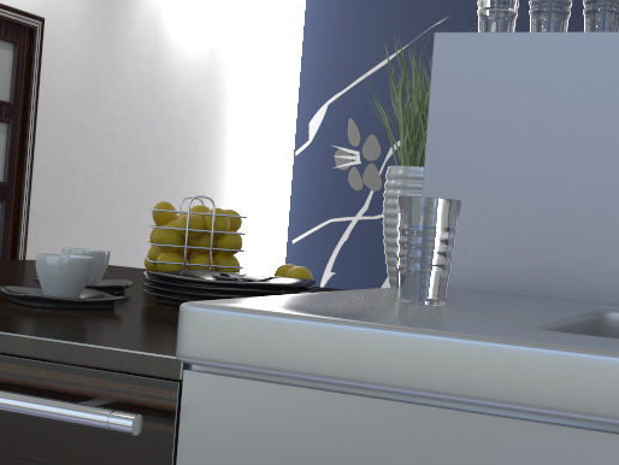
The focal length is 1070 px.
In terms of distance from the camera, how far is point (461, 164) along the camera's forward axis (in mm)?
1630

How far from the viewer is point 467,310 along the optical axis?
3.80 ft

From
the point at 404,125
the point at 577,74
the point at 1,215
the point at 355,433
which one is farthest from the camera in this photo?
the point at 1,215

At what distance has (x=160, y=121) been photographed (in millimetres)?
7400

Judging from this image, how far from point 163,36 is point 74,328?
638 centimetres

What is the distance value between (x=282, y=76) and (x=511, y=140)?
25.1 ft

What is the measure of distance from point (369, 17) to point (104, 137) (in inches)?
107

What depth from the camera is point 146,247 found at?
7.35 m

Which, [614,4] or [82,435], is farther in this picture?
[614,4]

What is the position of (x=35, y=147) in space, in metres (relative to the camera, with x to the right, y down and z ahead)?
(-1.59, -0.49, 6.17)

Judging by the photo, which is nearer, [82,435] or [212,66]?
[82,435]

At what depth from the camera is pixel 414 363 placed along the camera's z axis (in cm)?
89

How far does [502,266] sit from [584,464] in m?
0.76

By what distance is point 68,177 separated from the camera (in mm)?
6474

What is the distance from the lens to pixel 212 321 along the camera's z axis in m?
0.97

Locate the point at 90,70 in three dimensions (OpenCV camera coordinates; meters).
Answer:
(-1.36, -1.01, 6.60)

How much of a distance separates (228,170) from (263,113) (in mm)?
745

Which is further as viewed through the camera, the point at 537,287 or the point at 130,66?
the point at 130,66

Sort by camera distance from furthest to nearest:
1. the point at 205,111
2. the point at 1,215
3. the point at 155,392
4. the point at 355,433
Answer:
the point at 205,111
the point at 1,215
the point at 155,392
the point at 355,433

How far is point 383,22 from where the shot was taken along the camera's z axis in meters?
8.47

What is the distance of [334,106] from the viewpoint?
28.3 ft

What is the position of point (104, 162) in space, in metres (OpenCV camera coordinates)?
(-1.32, -0.45, 6.81)

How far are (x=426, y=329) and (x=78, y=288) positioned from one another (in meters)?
0.68
